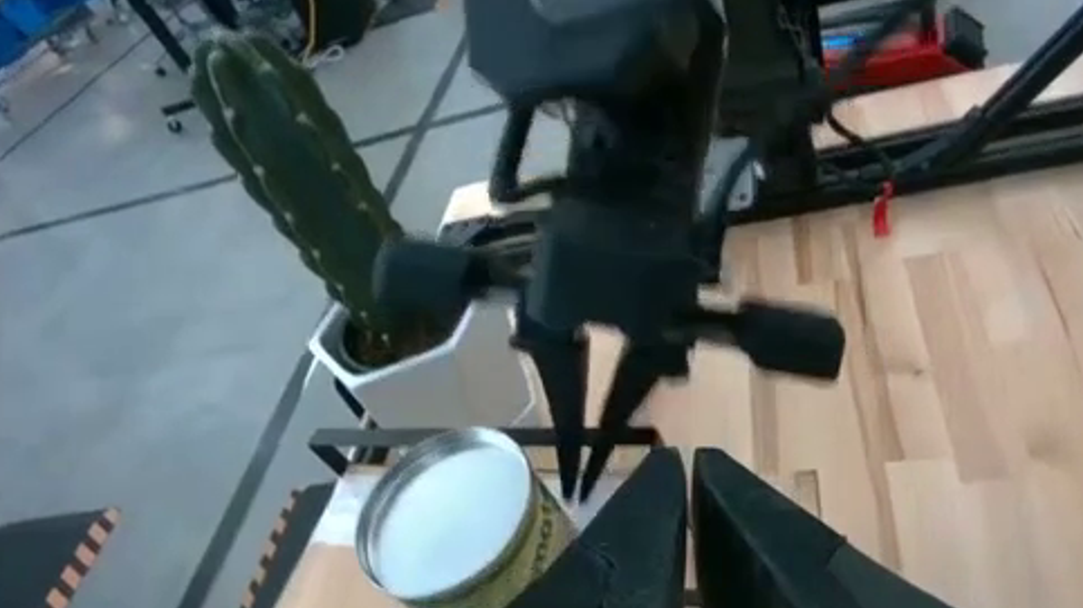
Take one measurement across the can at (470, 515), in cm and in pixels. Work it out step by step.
Actual span ≈ 6.0 cm
Edge pixels: (393, 593), (525, 461)
Span in the image = sqrt((525 - 393)^2 + (593 - 461)^2) = 187 px
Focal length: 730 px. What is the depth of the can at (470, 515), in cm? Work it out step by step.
Depth = focal length * actual span / span in the image = 730 * 6.0 / 187 = 23.4 cm
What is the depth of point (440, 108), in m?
3.276
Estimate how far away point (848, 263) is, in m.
0.621
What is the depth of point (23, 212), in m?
3.962
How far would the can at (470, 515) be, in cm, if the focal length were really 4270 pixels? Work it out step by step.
Depth = focal length * actual span / span in the image = 4270 * 6.0 / 187 = 137.0 cm
